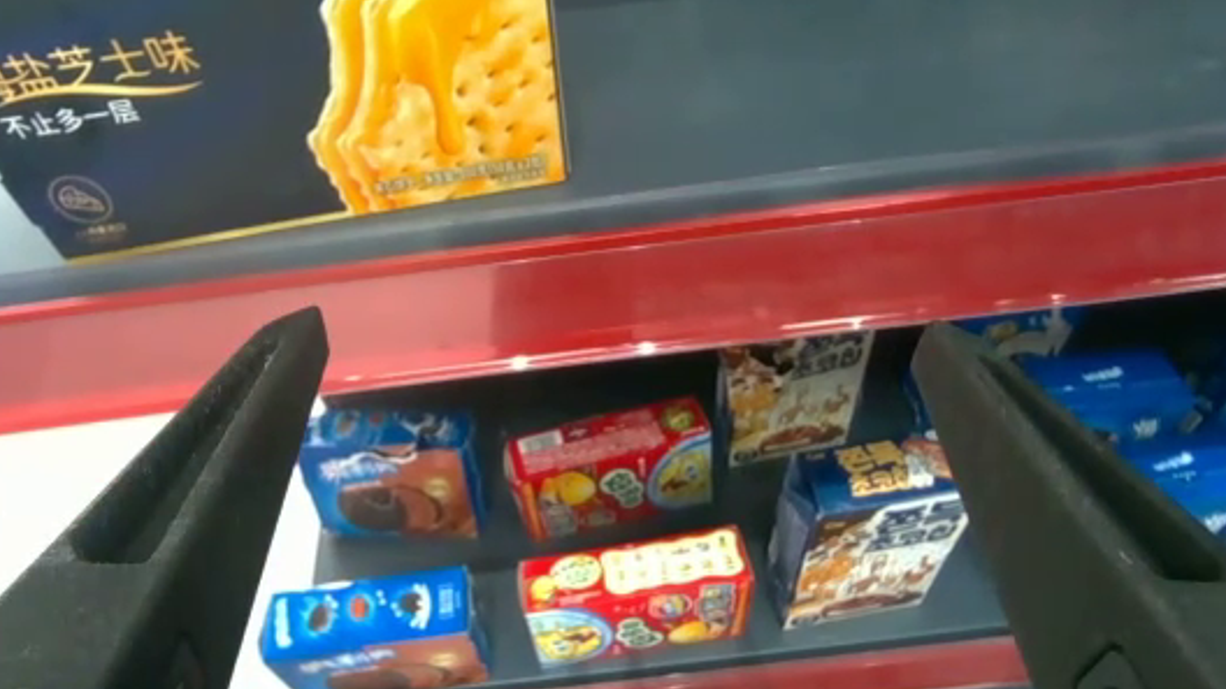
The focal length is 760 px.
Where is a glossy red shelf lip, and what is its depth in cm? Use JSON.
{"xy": [902, 258], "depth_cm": 23.1}
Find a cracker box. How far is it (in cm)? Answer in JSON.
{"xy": [618, 599], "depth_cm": 46.3}
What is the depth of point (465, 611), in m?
0.462
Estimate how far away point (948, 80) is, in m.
0.255
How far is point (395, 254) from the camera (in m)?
0.231
